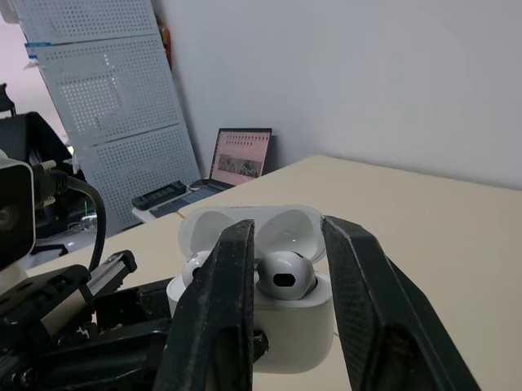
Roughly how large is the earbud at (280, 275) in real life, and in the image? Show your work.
True size ≈ 1.9 cm
Edge pixels: (258, 275), (315, 275)
Size in the image = 315 - 258 = 57 px
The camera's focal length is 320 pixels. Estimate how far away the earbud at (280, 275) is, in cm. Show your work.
Depth = focal length * true size / size in the image = 320 * 1.9 / 57 = 10.7 cm
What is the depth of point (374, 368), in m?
0.06
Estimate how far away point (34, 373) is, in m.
0.11
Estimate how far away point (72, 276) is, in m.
0.13
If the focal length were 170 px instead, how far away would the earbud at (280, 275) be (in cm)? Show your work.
Depth = focal length * true size / size in the image = 170 * 1.9 / 57 = 5.7 cm
